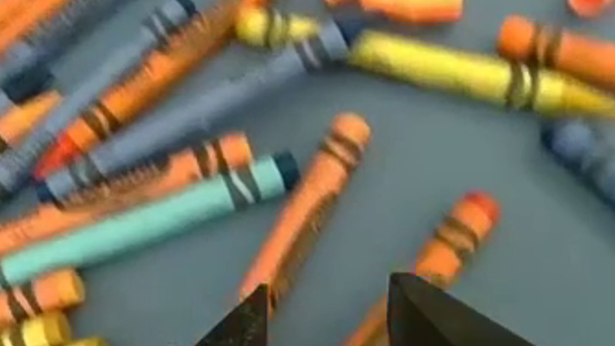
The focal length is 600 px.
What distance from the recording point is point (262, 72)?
0.468 feet

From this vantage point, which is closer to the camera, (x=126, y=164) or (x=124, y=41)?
(x=126, y=164)

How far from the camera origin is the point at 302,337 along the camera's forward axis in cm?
12.3

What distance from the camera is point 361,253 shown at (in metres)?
0.131

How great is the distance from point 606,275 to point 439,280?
3.4cm

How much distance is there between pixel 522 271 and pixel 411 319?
4.5cm

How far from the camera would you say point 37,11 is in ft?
0.539

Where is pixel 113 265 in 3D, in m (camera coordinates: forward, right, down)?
(0.133, -0.045, 0.021)

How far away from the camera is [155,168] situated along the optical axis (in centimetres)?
13.8

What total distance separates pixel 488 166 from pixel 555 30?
0.042 meters

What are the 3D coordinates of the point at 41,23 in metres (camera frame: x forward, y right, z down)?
(0.160, -0.073, -0.041)

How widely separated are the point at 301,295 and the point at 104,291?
0.045 m

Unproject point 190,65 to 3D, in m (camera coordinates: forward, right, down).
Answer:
(0.154, -0.030, -0.028)

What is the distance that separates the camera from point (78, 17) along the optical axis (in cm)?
16.2

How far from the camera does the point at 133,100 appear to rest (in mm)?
148

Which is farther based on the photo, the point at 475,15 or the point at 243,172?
the point at 475,15

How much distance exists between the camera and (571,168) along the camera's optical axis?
5.32 inches

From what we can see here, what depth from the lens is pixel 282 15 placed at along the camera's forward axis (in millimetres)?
154

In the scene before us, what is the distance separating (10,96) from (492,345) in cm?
13.5

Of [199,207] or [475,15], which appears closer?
[199,207]

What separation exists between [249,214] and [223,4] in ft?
0.190
